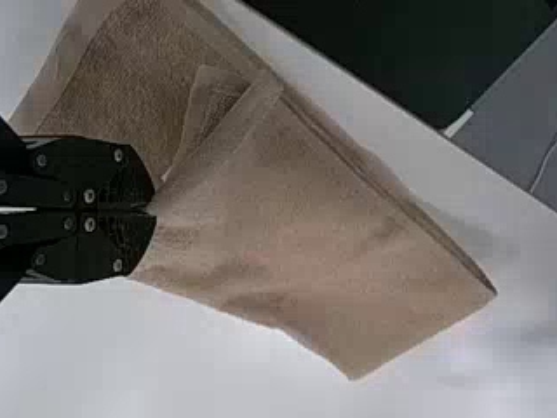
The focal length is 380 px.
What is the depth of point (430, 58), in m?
0.714
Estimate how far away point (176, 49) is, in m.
0.228
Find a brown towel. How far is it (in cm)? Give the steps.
Pixel: (265, 263)
Edge pixels: (57, 46), (405, 349)
Size in the image = √((405 - 57)² + (349 - 46)²) = 461 px
Actual size ≈ 39.9 cm
Depth = focal length · actual size / size in the image = 380 · 39.9 / 461 = 32.9 cm
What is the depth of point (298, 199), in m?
0.287
